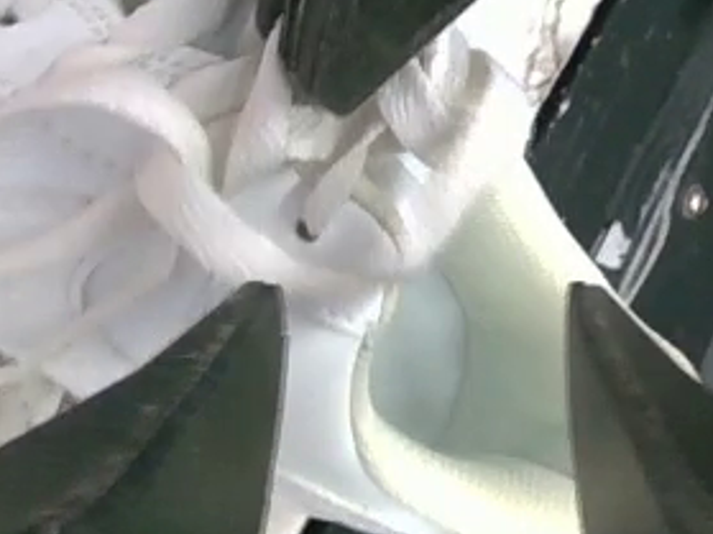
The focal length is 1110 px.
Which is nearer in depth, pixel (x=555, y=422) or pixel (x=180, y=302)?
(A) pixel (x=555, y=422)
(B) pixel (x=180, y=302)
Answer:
B
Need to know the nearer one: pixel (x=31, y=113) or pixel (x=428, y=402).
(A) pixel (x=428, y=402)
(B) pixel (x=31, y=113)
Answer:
B
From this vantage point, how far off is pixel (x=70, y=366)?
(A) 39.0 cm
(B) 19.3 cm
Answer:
B
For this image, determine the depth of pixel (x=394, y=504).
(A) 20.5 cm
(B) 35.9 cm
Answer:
A
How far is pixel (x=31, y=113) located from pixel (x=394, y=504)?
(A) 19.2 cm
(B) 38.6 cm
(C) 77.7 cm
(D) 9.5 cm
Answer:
D
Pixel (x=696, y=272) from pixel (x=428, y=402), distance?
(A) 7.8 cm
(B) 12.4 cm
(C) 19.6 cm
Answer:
C
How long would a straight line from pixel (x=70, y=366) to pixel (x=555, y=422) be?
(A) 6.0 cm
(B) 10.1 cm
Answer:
B
